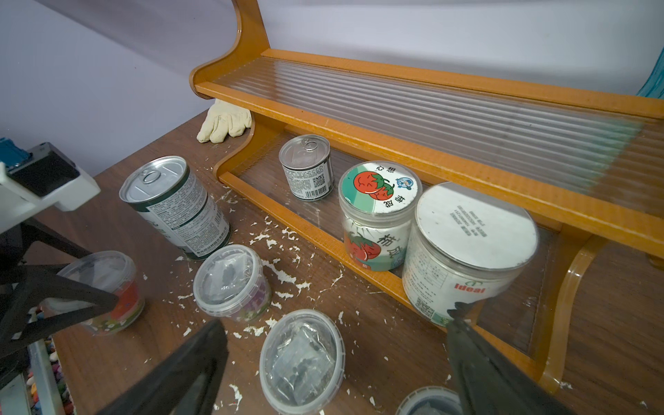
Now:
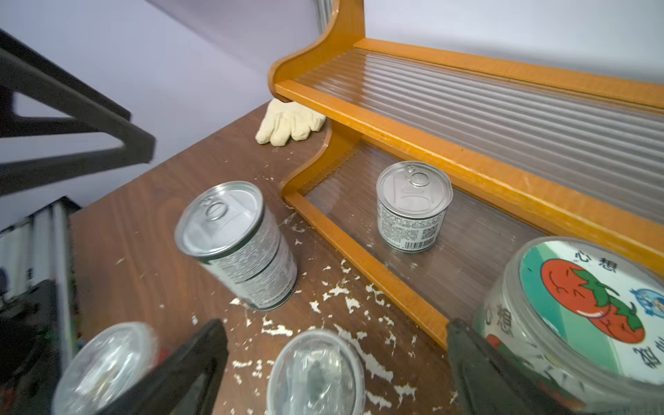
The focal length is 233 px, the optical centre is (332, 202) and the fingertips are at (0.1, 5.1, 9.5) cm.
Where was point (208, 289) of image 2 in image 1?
[156, 255]
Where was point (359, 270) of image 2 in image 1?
[276, 220]
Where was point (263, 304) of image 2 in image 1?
[200, 252]
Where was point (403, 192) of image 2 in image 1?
[298, 154]
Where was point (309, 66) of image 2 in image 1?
[223, 71]
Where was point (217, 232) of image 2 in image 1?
[152, 189]
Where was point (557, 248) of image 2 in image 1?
[368, 166]
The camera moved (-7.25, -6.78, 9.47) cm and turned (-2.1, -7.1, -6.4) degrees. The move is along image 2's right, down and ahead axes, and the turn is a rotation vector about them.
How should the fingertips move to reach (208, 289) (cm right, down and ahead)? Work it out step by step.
Match in image 1: (156, 255)
Lens distortion: small
With the camera's turn undone = (156, 255) rotated by (2.1, 7.1, 6.4) degrees = (195, 226)
Shift in y = 226 - 289 = -63 px
Pixels from centre = 226 - 202 = 24 px
Depth = (focal length * move down - pixels from centre * move ahead) / shift = (233 * (-6.78) - 24 * 9.47) / (-63) = (-1579.74 - 227.28) / (-63) = -1807.02 / (-63) = 28.7 cm
Right of the camera ≈ -15.3 cm
Down from the camera ≈ 10.0 cm
From the fingertips = (right, down, depth) - fingertips = (-15.3, 10.0, 28.7) - (0.1, 5.1, 9.5) = (-15.4, 4.9, 19.2) cm
Between the fingers? no
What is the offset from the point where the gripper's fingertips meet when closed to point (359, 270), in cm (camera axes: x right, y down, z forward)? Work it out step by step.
Match in image 1: (276, 220)
Lens distortion: small
With the camera's turn undone = (276, 220) rotated by (2.1, 7.1, 6.4) degrees = (305, 207)
Shift in y = 207 - 270 = -63 px
Pixels from centre = 207 - 202 = 5 px
Depth = (focal length * move down - pixels from centre * move ahead) / shift = (233 * (-6.78) - 5 * 9.47) / (-63) = (-1579.74 - 47.35) / (-63) = -1627.09 / (-63) = 25.8 cm
Right of the camera ≈ 2.9 cm
Down from the camera ≈ 7.1 cm
From the fingertips = (right, down, depth) - fingertips = (2.9, 7.1, 25.8) - (0.1, 5.1, 9.5) = (2.8, 2.0, 16.3) cm
Between the fingers? no
